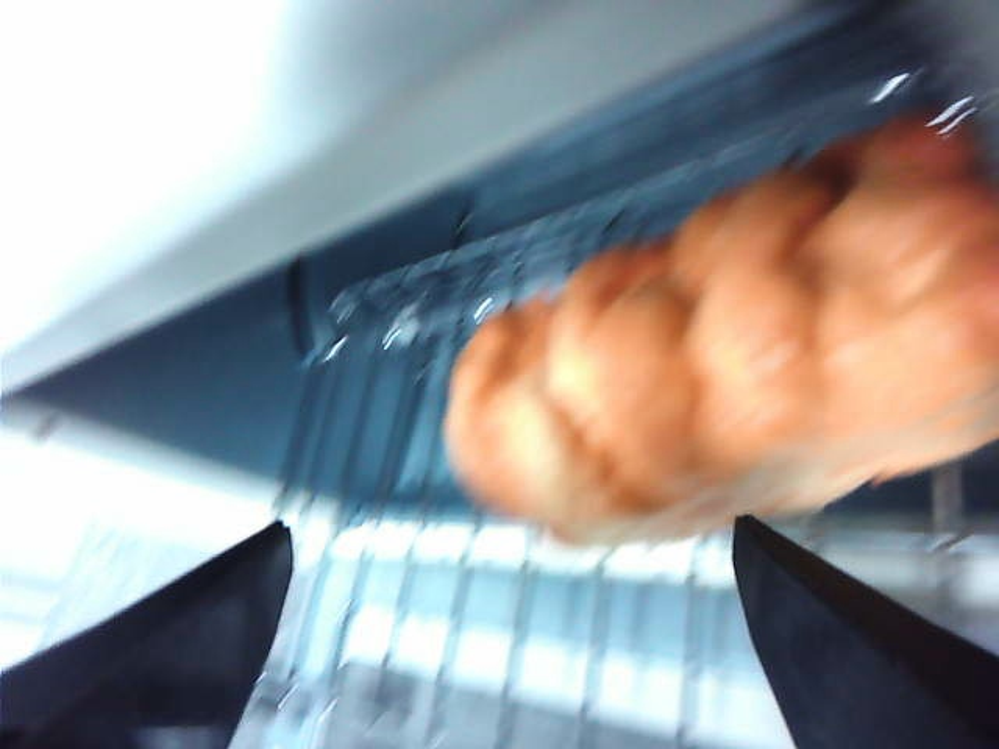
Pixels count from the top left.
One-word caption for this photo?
Bread
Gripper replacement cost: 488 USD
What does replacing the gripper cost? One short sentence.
Replacing the gripper costs 488 USD.
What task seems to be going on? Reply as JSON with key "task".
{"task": "moving a gripper near a braided bread-like item by a wire rack"}
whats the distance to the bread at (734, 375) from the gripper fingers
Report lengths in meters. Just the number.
0.047
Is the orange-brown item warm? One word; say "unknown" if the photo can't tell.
Unknown
